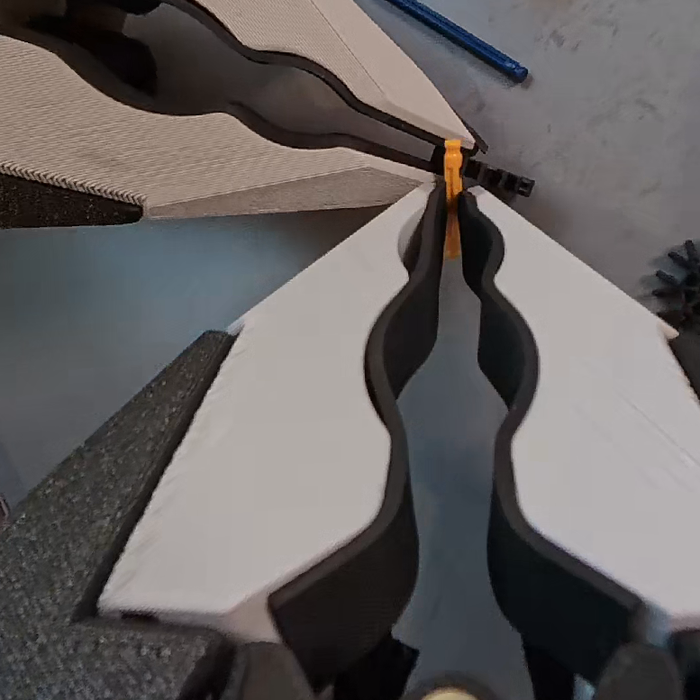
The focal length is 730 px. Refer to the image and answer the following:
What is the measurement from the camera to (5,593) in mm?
73

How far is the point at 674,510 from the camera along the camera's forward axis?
0.07 m

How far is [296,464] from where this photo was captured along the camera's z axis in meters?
0.08

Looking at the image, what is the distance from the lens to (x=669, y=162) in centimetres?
14.1

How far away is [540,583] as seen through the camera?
2.78 inches

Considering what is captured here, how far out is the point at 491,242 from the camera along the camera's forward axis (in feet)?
0.37

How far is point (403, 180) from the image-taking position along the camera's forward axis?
0.15 m
